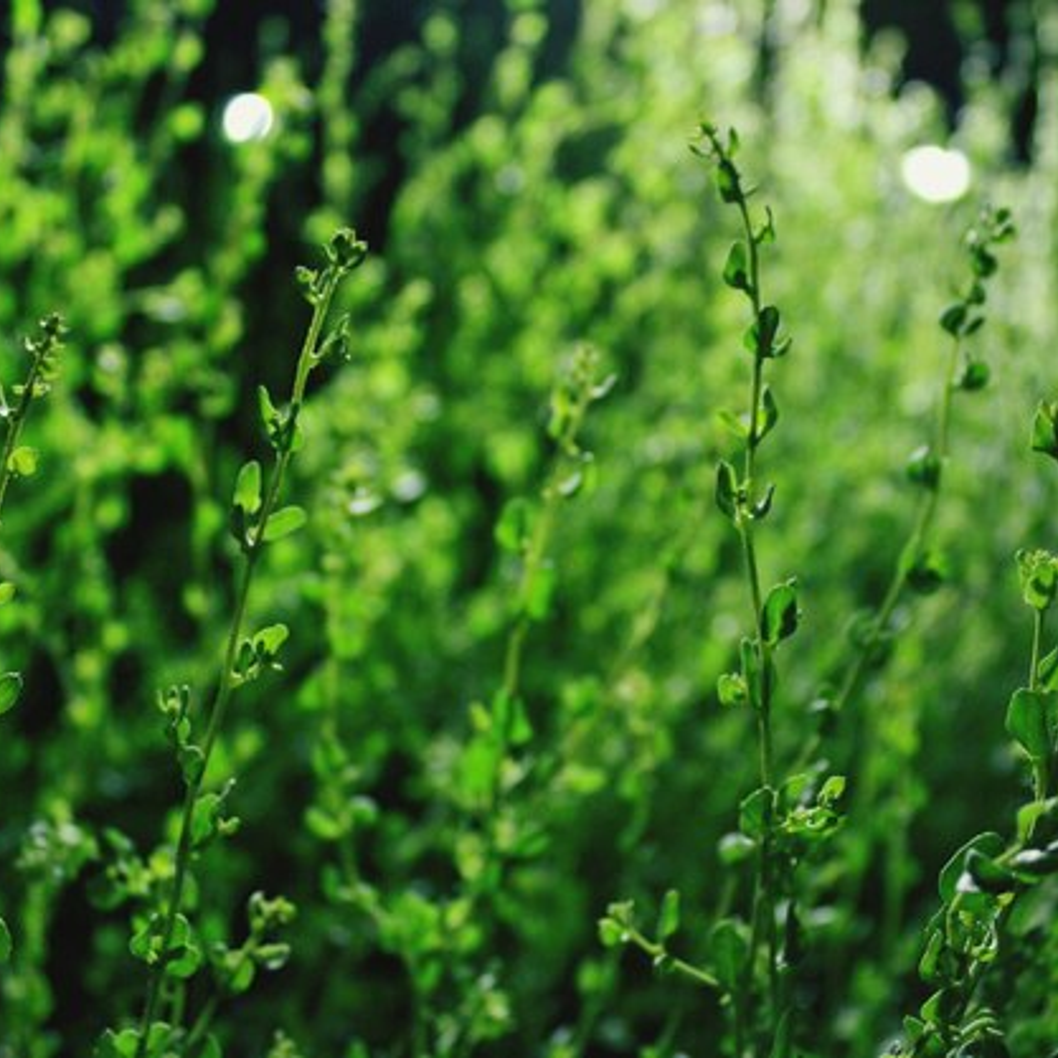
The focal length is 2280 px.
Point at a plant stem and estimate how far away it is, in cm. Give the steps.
Location: (764, 645)
Edges: (742, 196), (772, 1003)
Apparent size = √((772 − 742)² + (1003 − 196)²) = 808 px
Physical size ≈ 14.5 cm
Distance from the camera = focal length × physical size / apparent size = 2280 × 14.5 / 808 = 40.9 cm
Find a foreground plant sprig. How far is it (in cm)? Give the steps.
Location: (932, 455)
Edges: (856, 754), (998, 211)
Apparent size = √((998 − 856)² + (754 − 211)²) = 561 px
Physical size ≈ 10.7 cm
Distance from the camera = focal length × physical size / apparent size = 2280 × 10.7 / 561 = 43.5 cm
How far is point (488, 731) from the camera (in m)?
0.460
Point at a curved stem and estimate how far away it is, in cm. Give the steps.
Location: (229, 678)
Edges: (138, 1051), (328, 275)
Apparent size = √((328 − 138)² + (1051 − 275)²) = 799 px
Physical size ≈ 13.2 cm
Distance from the camera = focal length × physical size / apparent size = 2280 × 13.2 / 799 = 37.7 cm
